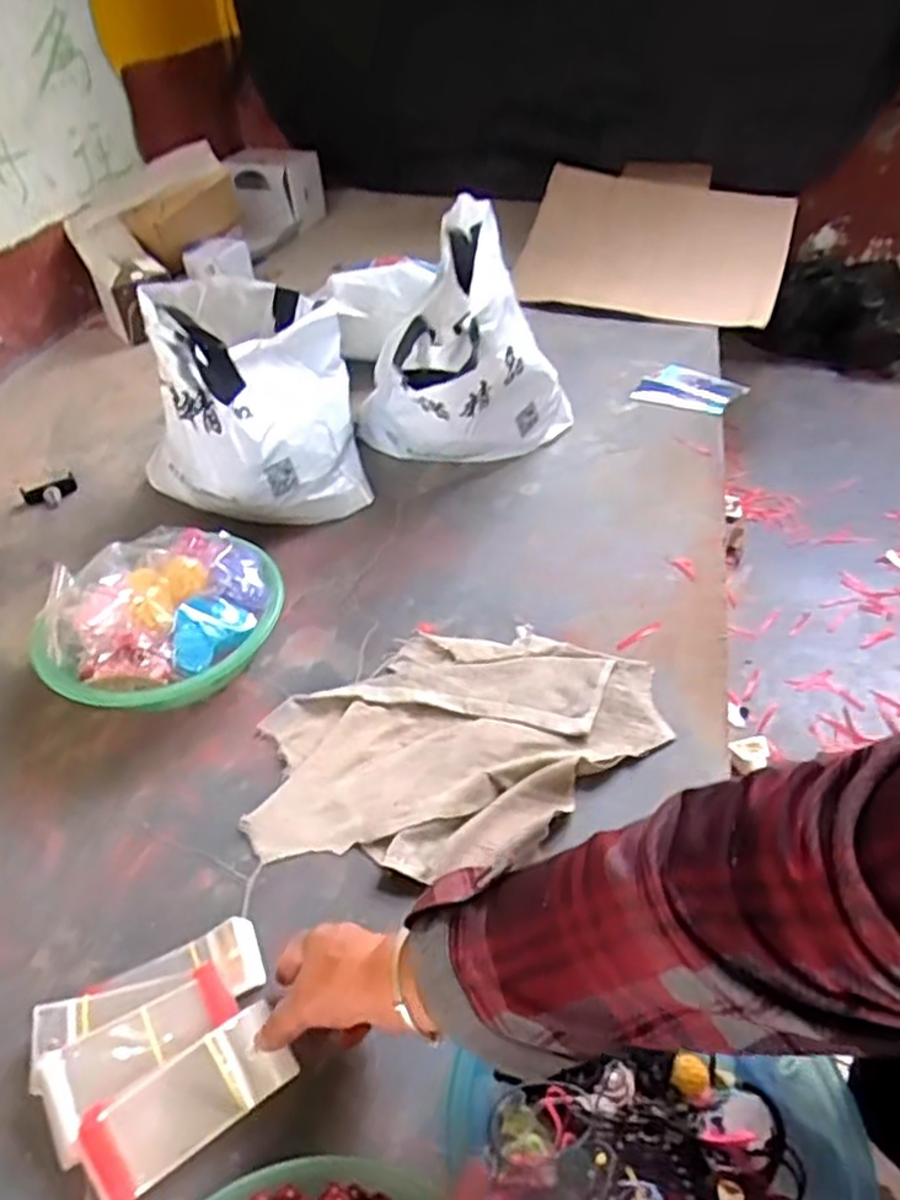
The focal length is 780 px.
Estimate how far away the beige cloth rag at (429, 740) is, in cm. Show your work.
Opposite edges: (278, 757), (673, 735)
Actual span ≈ 36.3 cm
Span in the image = √((673 - 278)² + (757 - 735)²) = 396 px
Distance from the camera = focal length × actual span / span in the image = 780 × 36.3 / 396 = 71.5 cm
